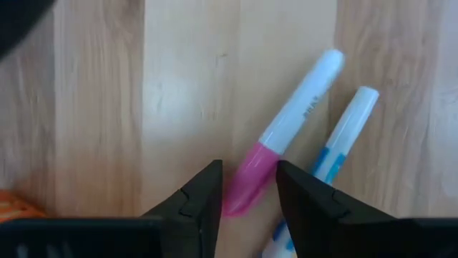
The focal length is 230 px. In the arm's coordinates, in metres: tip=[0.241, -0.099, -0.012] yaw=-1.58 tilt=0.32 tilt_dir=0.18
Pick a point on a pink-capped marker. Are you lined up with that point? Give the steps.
Pink-capped marker: at (287, 132)
Going straight down, the gripper lands at: (252, 171)
Error right in the picture ~ 0.015 m
Error up in the picture ~ 0.019 m
Picture right, in the arm's axes = (cos(yaw), sin(yaw)) = (cos(-1.58), sin(-1.58)) = (-0.009, -1.000)
Picture up, in the arm's axes = (-sin(yaw), cos(yaw)) = (1.000, -0.009)
Move = error right * picture right + error up * picture up = 0.015 * (-0.009, -1.000) + 0.019 * (1.000, -0.009) = (0.019, -0.015) m
Target = tip + move = (0.241, -0.099) + (0.019, -0.015) = (0.260, -0.114) m
Distance to move = sqrt(0.019**2 + (-0.015)**2) = 0.024 m
Lined up (within 0.02 m)? 0.024 >= 0.02, so no
